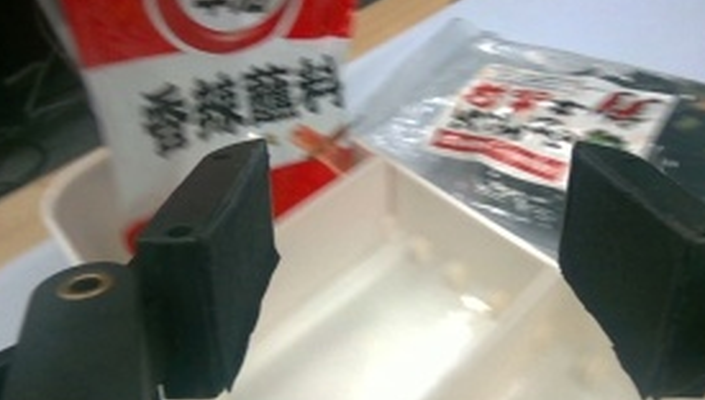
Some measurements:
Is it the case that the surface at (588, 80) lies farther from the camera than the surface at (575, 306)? yep
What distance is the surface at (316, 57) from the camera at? around 27.8 cm
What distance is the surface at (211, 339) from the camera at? around 8.1 cm
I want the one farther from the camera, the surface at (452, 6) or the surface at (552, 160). the surface at (452, 6)
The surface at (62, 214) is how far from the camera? around 23.9 cm
